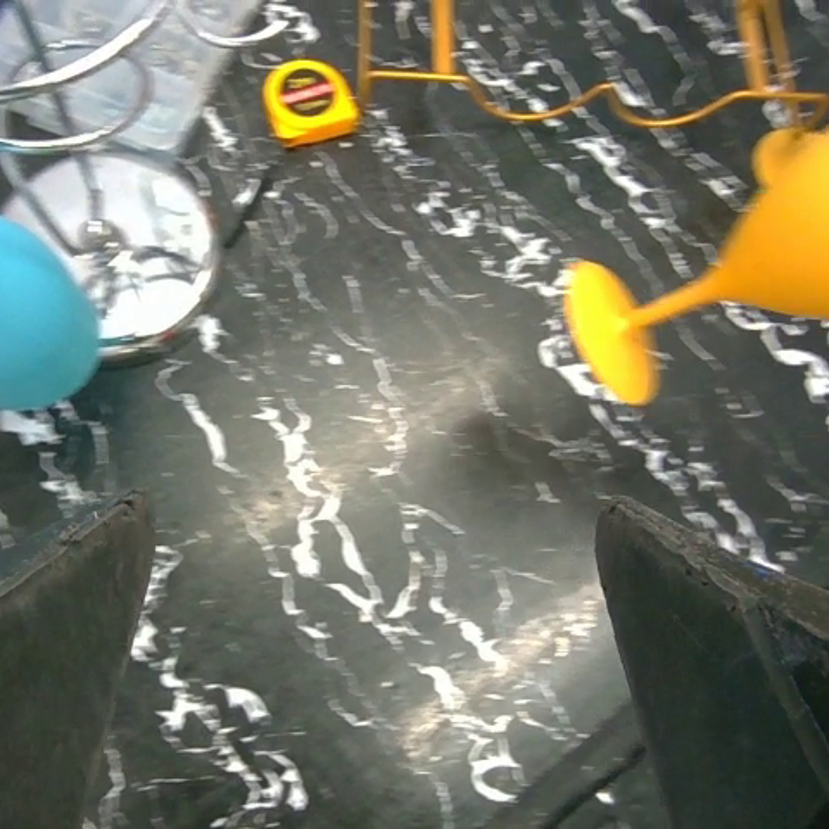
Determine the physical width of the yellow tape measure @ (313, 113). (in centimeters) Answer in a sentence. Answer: The yellow tape measure @ (313, 113) is approximately 6.0 centimeters in width.
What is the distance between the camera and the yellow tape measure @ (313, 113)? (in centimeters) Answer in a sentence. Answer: The distance between the lens and the yellow tape measure @ (313, 113) is 51.7 centimeters.
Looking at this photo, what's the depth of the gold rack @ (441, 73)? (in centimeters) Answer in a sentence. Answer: The distance from the camera to the gold rack @ (441, 73) is 50.1 centimeters.
